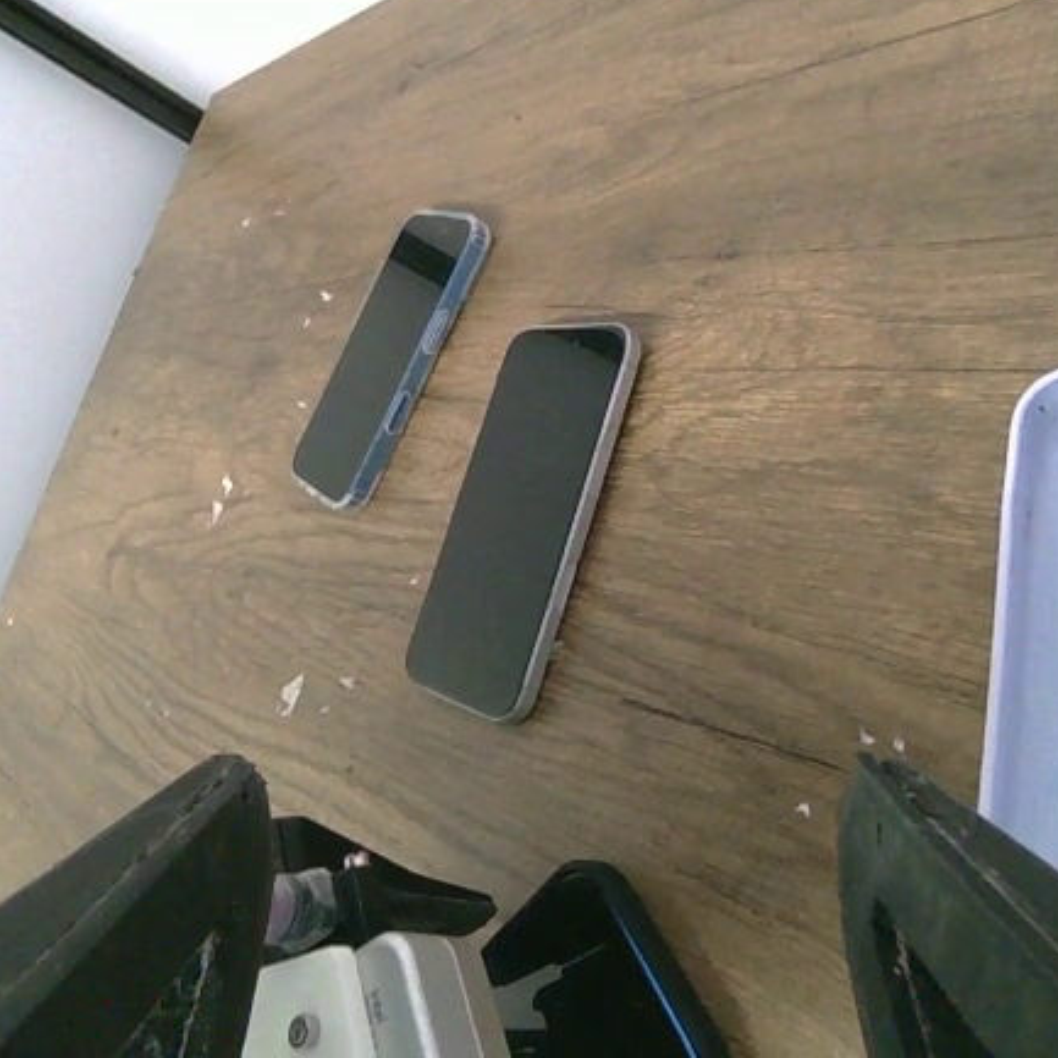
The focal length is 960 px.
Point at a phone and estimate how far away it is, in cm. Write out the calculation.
Position in the image: (428, 274)
Edges: (320, 499), (457, 212)
Size in pixels = sqrt((457 - 320)^2 + (499 - 212)^2) = 318 px
Real size ≈ 15.1 cm
Distance = focal length * real size / size in pixels = 960 * 15.1 / 318 = 45.6 cm
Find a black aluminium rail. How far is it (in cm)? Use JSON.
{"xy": [145, 98], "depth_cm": 88.2}
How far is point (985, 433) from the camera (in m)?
0.245
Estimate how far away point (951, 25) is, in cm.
30.0
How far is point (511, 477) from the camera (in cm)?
36.0
